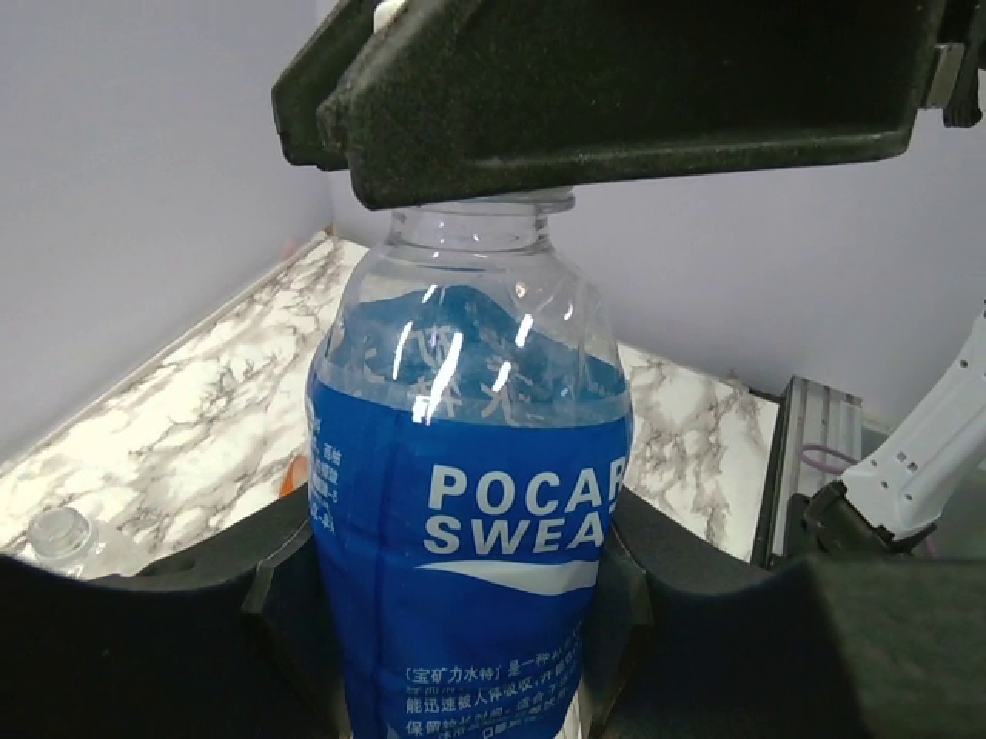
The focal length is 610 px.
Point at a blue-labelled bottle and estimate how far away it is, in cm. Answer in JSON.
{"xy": [462, 508], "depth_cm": 8.2}
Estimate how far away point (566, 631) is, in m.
0.095
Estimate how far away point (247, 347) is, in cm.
76.3
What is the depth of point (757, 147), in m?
0.085
